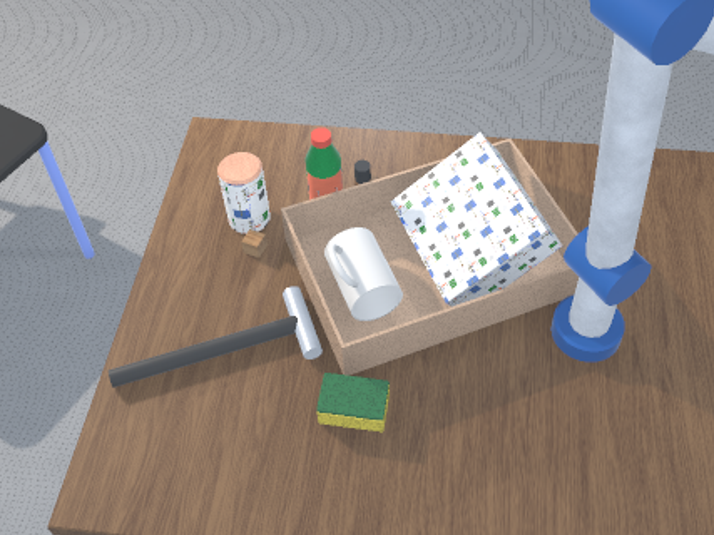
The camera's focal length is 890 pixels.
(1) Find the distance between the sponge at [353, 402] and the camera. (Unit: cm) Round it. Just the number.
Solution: 117
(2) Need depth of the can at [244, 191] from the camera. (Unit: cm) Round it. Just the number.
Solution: 131
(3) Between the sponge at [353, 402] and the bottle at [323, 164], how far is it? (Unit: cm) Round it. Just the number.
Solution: 36
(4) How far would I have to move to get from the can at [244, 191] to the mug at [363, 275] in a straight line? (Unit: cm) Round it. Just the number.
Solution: 22
